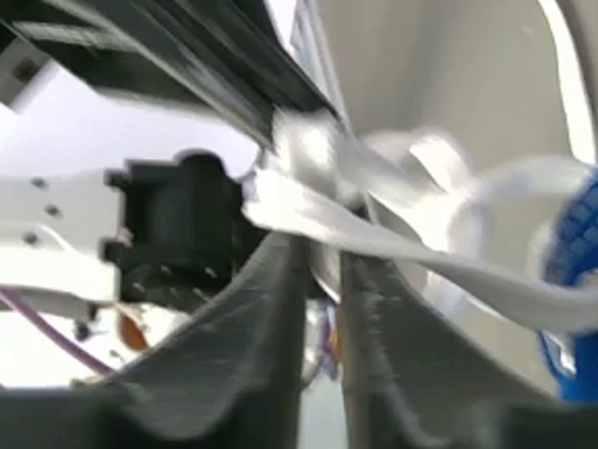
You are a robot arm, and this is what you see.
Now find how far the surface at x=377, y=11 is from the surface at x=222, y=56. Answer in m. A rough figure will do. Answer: roughly 0.37 metres
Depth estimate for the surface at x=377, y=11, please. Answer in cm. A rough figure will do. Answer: I'd estimate 49 centimetres.
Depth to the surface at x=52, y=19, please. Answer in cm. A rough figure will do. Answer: 18 centimetres or so.
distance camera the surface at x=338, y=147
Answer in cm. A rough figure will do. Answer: 14 centimetres from the camera.
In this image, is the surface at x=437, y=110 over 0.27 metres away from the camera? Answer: Yep
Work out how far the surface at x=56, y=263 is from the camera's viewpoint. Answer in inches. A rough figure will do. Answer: Its depth is about 19 inches.
